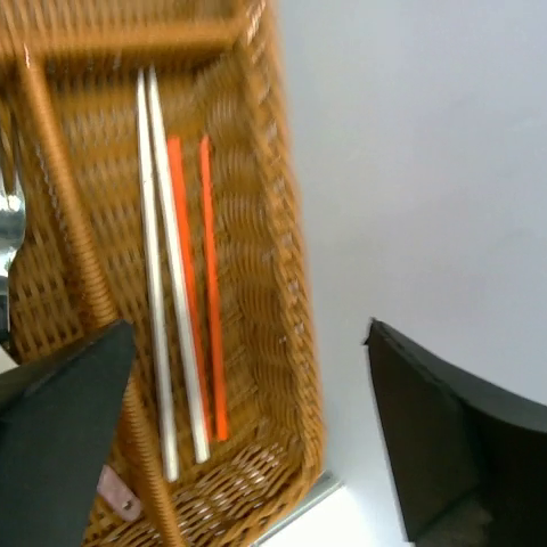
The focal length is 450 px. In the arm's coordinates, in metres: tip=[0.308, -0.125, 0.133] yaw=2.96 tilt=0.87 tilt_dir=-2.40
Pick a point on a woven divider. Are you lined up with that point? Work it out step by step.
Woven divider: pixel (51, 62)
Going straight down, the gripper lands at: (133, 269)
Offset right in the picture ≈ -0.042 m
Offset up in the picture ≈ 0.089 m
Picture right, in the arm's axes = (cos(yaw), sin(yaw)) = (cos(2.96), sin(2.96)) = (-0.984, 0.181)
Picture up, in the arm's axes = (-sin(yaw), cos(yaw)) = (-0.181, -0.984)
Move = offset right · picture right + offset up · picture up = -0.042 · (-0.984, 0.181) + 0.089 · (-0.181, -0.984) = (0.025, -0.095) m
New position = tip + move = (0.308, -0.125) + (0.025, -0.095) = (0.333, -0.220) m
Length of the move = √(0.025² + (-0.095)²) = 0.098 m
Lined up (within 0.02 m)? 0.098 ≥ 0.02, so no
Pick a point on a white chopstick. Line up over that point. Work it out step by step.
White chopstick: pixel (170, 456)
Going straight down, the gripper lands at: (133, 269)
Offset right in the picture ≈ 0.013 m
Offset up in the picture ≈ -0.117 m
Picture right, in the arm's axes = (cos(yaw), sin(yaw)) = (cos(2.96), sin(2.96)) = (-0.984, 0.181)
Picture up, in the arm's axes = (-sin(yaw), cos(yaw)) = (-0.181, -0.984)
Move = offset right · picture right + offset up · picture up = 0.013 · (-0.984, 0.181) + (-0.117) · (-0.181, -0.984) = (0.008, 0.117) m
New position = tip + move = (0.308, -0.125) + (0.008, 0.117) = (0.316, -0.008) m
Length of the move = √(0.008² + 0.117²) = 0.117 m
Lined up before the move (within 0.02 m)? 0.117 ≥ 0.02, so no
